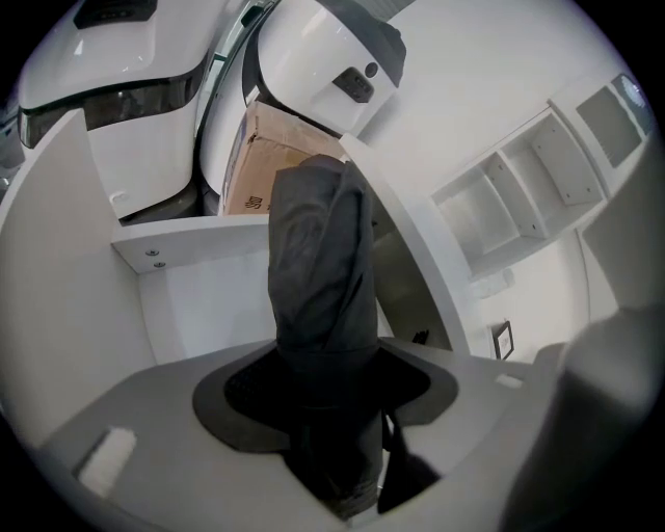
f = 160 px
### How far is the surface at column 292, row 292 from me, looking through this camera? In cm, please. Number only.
8.7

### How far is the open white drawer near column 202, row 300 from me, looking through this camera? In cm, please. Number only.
16.9

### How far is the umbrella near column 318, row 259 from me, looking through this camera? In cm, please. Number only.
8.5

